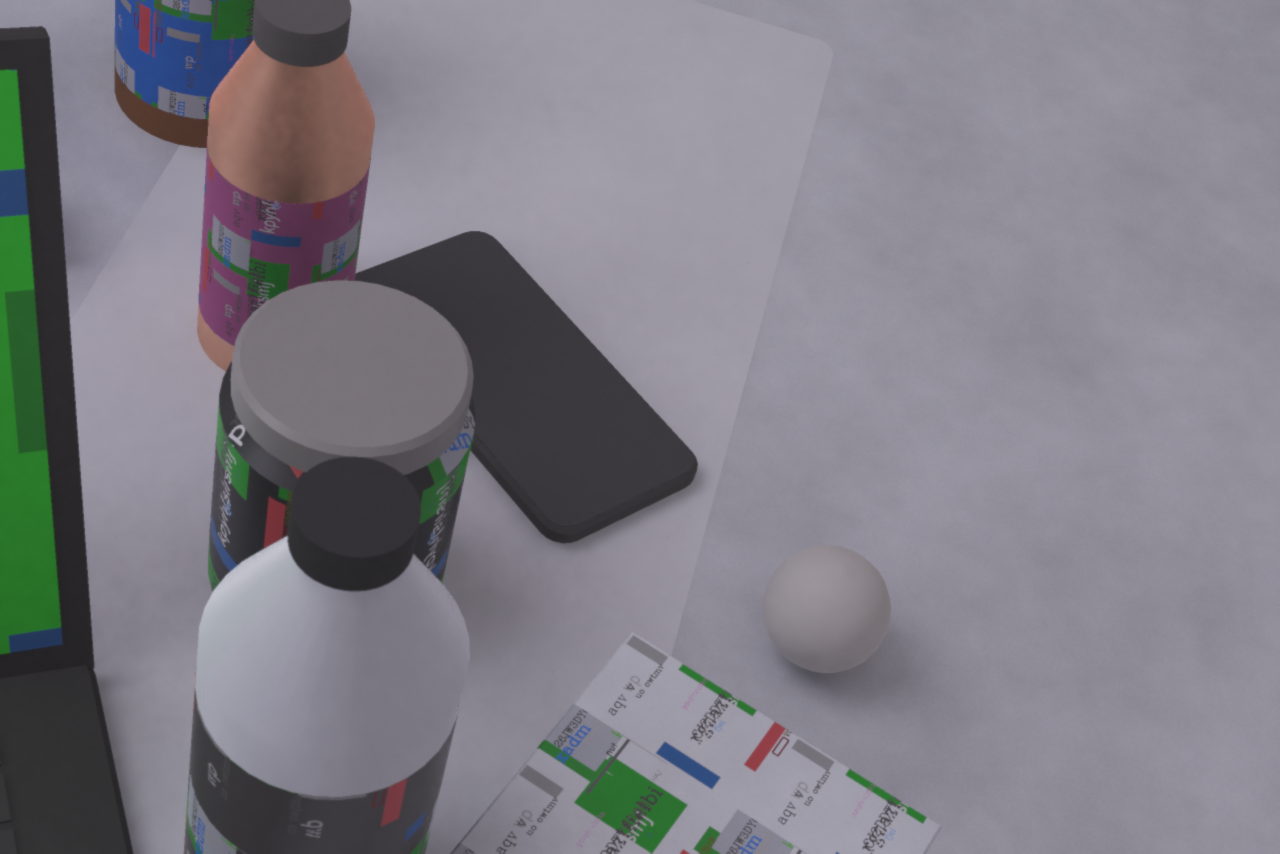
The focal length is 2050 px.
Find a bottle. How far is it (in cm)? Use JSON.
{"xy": [282, 168], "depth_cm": 65.6}
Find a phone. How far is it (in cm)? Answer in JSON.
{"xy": [543, 393], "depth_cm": 74.4}
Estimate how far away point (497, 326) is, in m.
0.762
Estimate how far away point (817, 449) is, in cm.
76.5
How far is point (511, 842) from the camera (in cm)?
57.7
